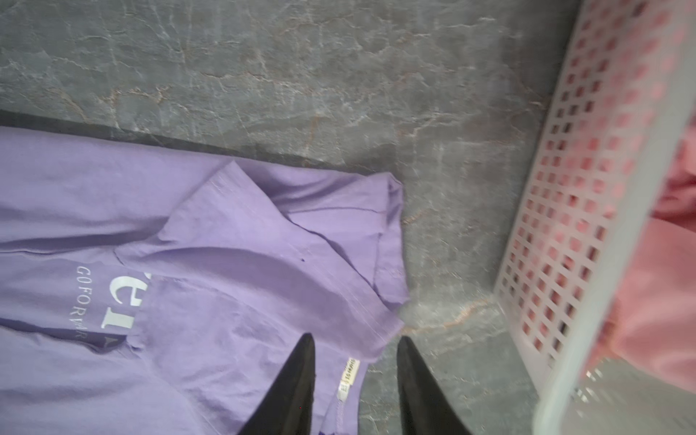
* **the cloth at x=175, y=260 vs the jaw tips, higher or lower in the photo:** higher
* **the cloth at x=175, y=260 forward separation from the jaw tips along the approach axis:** 0.08 meters
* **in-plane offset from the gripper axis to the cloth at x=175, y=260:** left 0.13 meters and down 0.02 meters
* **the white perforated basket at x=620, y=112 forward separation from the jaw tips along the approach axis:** 0.07 meters
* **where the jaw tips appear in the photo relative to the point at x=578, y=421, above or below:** above
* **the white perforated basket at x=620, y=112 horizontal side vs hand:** right
